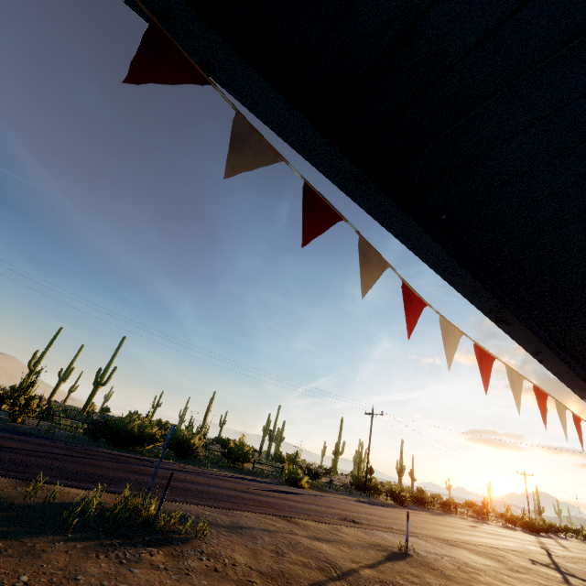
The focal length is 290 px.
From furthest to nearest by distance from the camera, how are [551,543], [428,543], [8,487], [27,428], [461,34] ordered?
[551,543], [27,428], [428,543], [8,487], [461,34]

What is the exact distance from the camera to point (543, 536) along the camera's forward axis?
4012 cm

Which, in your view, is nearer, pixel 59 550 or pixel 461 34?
pixel 461 34

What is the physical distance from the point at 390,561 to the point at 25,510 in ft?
28.5

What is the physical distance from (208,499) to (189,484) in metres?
2.00

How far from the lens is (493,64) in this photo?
171cm

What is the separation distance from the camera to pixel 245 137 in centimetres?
154

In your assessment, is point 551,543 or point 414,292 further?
point 551,543

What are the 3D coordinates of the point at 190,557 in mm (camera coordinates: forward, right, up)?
(5035, -1754, -4540)

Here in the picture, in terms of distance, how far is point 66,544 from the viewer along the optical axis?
4371 mm

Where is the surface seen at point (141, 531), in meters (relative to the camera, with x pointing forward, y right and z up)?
(5.48, -2.83, -4.46)

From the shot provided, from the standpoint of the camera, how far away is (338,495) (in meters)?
22.0

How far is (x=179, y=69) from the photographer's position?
1.38m

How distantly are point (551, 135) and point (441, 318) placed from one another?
4.63 feet

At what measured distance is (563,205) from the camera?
234cm

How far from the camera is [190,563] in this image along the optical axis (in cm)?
482

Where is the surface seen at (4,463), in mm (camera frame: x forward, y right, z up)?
(7145, -7044, -4164)

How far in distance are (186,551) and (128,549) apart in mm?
997

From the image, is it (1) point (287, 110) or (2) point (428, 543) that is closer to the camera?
(1) point (287, 110)

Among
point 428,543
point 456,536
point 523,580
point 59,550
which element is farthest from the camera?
point 456,536

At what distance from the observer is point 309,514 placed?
1104 centimetres

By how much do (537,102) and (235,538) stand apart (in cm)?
852

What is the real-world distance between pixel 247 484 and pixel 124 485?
8214mm
